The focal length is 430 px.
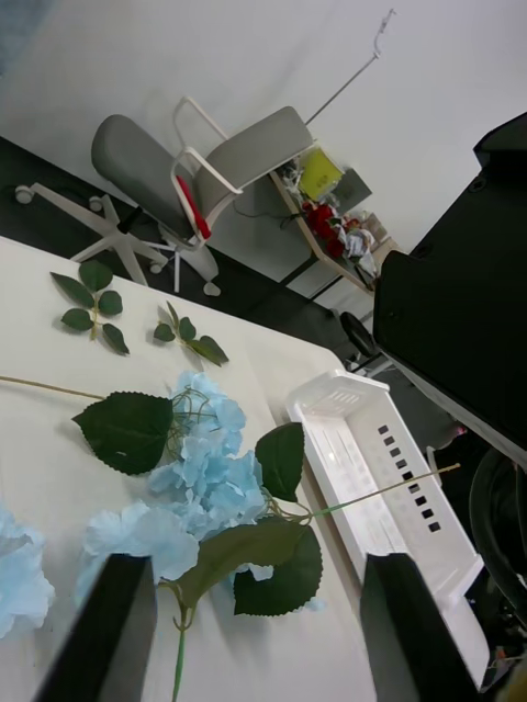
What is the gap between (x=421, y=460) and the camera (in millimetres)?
827

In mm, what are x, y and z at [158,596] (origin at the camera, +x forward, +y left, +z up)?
(377, 90, -217)

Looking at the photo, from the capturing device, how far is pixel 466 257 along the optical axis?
83mm

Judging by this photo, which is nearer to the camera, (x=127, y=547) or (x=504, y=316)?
(x=504, y=316)

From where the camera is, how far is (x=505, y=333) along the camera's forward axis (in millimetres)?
73

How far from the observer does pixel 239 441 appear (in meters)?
0.473

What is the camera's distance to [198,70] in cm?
180.7

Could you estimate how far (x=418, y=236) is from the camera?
11.064 feet

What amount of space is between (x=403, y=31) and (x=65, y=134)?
5.297 ft

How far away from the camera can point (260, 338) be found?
848mm

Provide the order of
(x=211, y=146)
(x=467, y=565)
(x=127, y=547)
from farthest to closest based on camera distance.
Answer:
1. (x=211, y=146)
2. (x=467, y=565)
3. (x=127, y=547)

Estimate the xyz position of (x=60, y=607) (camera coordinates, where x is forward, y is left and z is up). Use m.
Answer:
(0.313, 0.147, -0.189)

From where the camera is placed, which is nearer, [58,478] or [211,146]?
[58,478]

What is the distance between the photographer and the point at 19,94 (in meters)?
1.658

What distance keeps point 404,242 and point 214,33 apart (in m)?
2.158

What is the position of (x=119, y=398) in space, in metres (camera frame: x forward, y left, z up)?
(0.407, 0.134, -0.045)

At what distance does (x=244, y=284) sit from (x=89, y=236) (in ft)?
4.030

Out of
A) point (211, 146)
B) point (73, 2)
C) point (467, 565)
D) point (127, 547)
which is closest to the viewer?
point (127, 547)

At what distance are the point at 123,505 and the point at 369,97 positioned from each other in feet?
7.925

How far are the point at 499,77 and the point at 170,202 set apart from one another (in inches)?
83.70

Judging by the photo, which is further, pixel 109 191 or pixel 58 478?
pixel 109 191

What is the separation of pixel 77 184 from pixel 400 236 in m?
2.305

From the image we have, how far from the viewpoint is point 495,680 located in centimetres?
91.7
